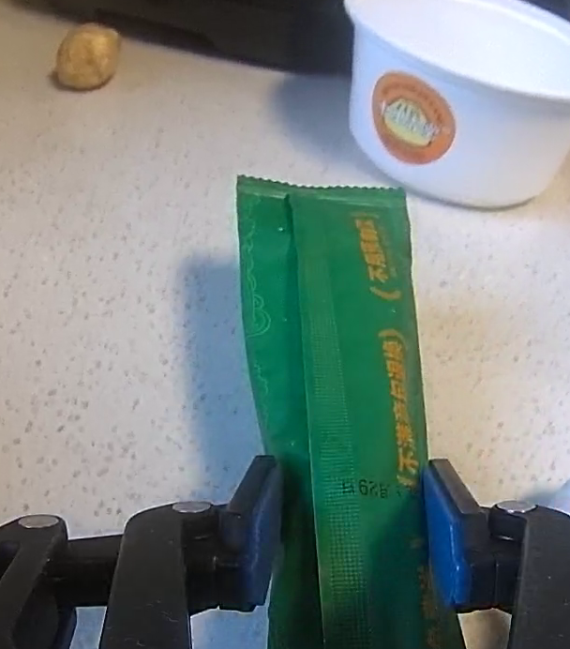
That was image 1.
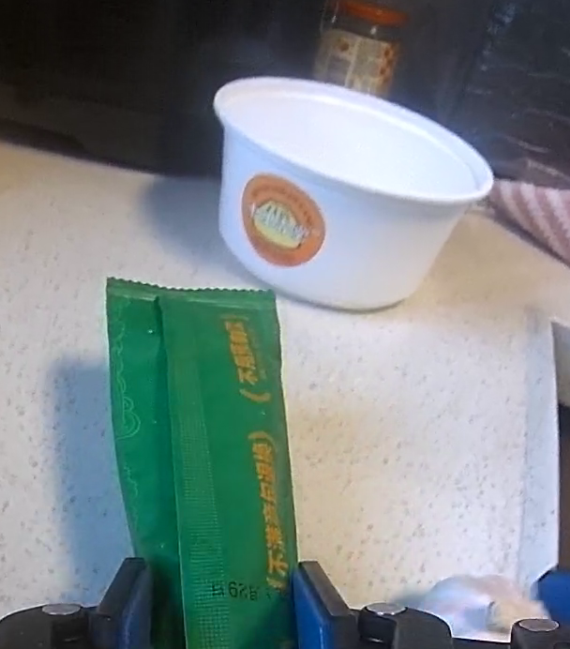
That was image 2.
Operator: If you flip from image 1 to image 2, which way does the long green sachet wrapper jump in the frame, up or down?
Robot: Down
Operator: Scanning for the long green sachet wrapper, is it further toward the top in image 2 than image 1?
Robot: No
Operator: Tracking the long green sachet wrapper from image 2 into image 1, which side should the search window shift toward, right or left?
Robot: Right
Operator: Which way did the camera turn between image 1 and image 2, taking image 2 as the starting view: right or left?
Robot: Left
